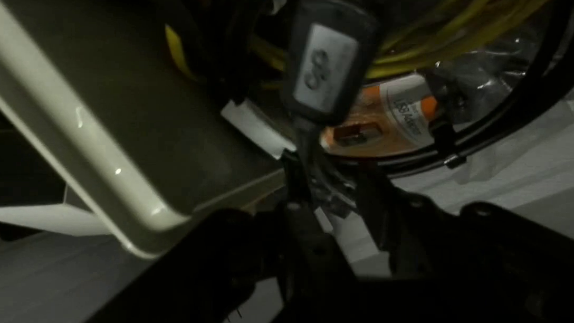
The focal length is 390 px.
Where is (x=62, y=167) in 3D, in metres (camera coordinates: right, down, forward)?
(-0.063, 0.002, 0.109)

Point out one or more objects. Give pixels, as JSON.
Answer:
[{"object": "multi USB charging cable", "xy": [326, 66]}]

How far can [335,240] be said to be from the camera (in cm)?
9.6

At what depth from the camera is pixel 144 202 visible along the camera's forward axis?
0.395 ft

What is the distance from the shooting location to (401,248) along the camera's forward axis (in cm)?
11.5

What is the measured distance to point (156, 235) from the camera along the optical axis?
126 mm

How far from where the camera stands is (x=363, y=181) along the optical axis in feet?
0.53

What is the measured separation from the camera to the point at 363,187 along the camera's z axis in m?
0.16

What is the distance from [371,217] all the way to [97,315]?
0.10 metres

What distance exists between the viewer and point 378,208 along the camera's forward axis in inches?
5.62

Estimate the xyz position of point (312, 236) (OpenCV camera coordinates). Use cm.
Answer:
(0.6, 1.9, 9.9)

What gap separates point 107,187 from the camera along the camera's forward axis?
118 millimetres
